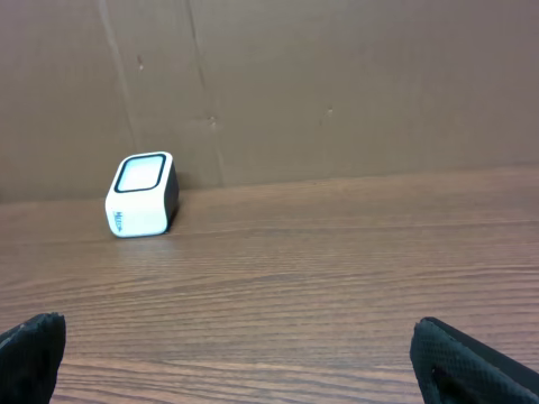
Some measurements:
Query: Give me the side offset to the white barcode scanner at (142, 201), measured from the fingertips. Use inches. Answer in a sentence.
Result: In the left-right direction, the white barcode scanner at (142, 201) is displaced from the claw by 5.5 inches left.
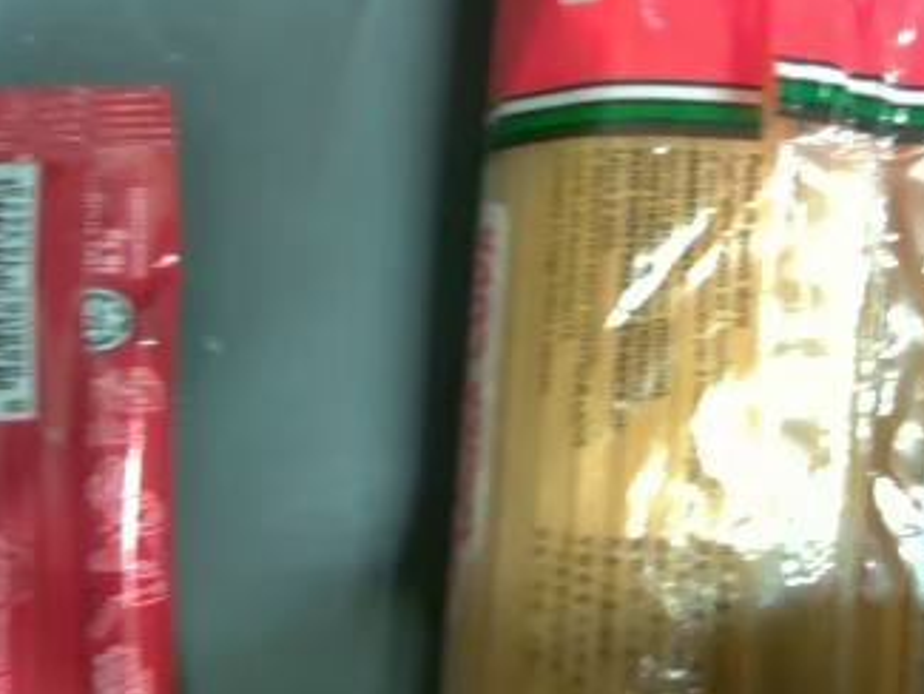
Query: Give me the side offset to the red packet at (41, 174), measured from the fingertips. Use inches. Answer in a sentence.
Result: In the left-right direction, the red packet at (41, 174) is displaced from the claw by 1.9 inches left.
